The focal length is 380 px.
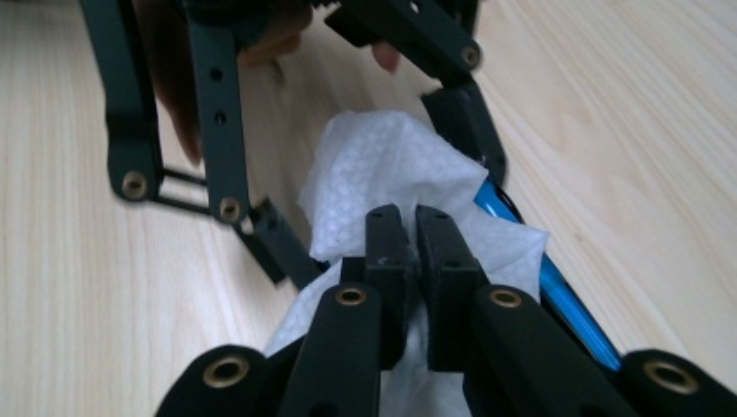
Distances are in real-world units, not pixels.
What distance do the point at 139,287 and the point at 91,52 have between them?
13.0 centimetres

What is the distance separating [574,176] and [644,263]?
0.042m

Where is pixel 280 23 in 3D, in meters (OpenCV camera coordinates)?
(-0.029, -0.061, 0.125)

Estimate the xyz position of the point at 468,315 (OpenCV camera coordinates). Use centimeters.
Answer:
(1.8, 1.9, 6.9)

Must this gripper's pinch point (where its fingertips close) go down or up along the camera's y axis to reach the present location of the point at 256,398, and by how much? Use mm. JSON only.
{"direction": "down", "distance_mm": 18}

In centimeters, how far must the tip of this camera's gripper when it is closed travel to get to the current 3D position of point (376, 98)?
8.7

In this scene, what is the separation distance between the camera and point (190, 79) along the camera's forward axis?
0.101m

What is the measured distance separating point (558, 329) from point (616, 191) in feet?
0.418

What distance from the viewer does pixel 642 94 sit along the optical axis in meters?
0.183

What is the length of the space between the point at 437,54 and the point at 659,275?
11.7 cm

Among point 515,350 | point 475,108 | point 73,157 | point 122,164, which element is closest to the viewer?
point 515,350

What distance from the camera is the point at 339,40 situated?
19.4cm

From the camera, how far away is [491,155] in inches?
5.12

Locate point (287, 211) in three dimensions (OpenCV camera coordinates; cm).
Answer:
(-3.2, 0.1, 14.9)

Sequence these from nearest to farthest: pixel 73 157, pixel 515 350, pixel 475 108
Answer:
pixel 515 350 → pixel 475 108 → pixel 73 157

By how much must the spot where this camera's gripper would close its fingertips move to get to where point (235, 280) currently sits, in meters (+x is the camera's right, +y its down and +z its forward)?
(-0.057, 0.020, 0.024)

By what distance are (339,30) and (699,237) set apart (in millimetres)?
163

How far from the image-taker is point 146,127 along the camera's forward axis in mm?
85

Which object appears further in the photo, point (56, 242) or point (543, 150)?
point (543, 150)

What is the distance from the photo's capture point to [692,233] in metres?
0.150

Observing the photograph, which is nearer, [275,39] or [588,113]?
[275,39]

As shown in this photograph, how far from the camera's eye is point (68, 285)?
13.4cm

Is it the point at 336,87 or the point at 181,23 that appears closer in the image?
the point at 181,23

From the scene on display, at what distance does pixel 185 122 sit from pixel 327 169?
44 mm

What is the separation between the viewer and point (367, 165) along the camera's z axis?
8.9 cm

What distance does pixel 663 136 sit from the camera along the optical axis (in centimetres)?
17.1

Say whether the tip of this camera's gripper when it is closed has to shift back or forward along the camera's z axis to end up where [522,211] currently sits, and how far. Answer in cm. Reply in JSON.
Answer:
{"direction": "forward", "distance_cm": 4.0}
